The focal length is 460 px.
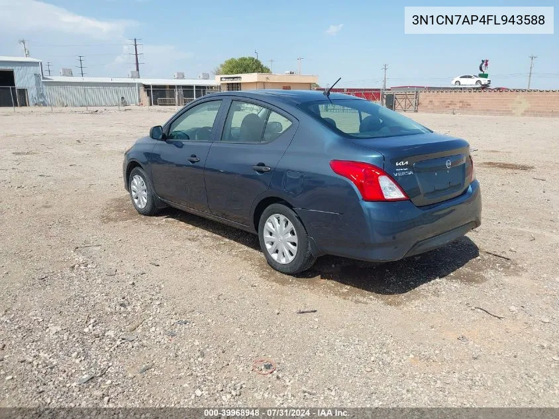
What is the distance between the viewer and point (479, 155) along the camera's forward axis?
12.2 metres

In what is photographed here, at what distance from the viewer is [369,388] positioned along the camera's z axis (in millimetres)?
2781

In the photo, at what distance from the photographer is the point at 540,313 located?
3.65 metres

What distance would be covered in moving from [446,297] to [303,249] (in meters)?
1.29

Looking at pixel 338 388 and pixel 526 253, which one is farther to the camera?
pixel 526 253

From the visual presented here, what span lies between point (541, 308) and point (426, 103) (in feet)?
139

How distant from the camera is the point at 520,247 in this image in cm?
511

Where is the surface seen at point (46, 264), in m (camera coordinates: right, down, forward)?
(-2.37, 0.56, 4.66)

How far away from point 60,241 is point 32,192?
10.1ft

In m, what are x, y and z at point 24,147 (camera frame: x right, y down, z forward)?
(-7.66, -1.87, 13.75)

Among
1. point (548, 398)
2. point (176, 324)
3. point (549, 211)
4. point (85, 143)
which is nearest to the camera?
point (548, 398)

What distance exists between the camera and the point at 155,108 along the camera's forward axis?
50.3m

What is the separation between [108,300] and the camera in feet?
12.8

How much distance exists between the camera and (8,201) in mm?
7238

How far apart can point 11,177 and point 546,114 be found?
35.4 metres

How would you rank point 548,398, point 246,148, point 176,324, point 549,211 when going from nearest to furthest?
point 548,398 < point 176,324 < point 246,148 < point 549,211

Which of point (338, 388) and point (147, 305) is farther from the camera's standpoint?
point (147, 305)

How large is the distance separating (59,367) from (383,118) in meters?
3.53

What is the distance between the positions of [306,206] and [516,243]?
2832mm

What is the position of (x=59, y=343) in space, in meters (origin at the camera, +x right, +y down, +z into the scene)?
(-1.56, 0.96, 3.25)

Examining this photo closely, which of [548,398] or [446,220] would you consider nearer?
[548,398]

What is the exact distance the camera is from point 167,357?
310 centimetres

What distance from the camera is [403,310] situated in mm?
3700
